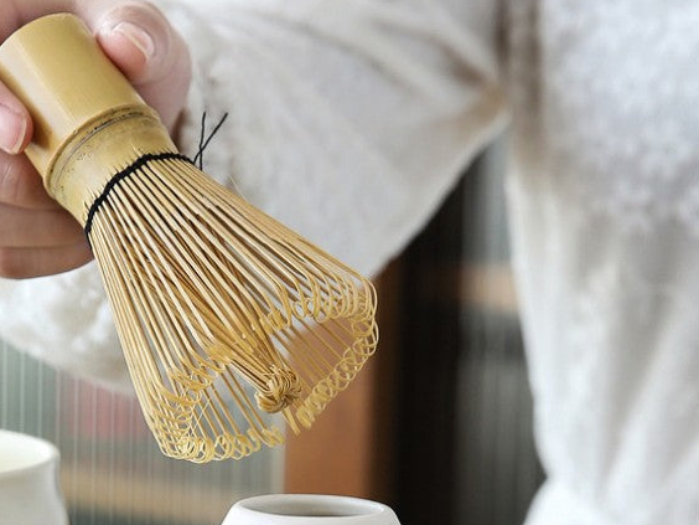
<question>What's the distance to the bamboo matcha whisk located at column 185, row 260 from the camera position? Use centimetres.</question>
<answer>Roughly 54.7 centimetres.</answer>
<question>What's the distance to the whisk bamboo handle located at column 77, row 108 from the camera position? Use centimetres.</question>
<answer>Roughly 55.6 centimetres.</answer>
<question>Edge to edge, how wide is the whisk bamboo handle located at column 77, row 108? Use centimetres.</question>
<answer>roughly 2.8 centimetres</answer>
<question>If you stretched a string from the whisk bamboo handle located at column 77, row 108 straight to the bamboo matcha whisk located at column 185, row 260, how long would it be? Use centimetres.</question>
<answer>Just about 4.4 centimetres.</answer>
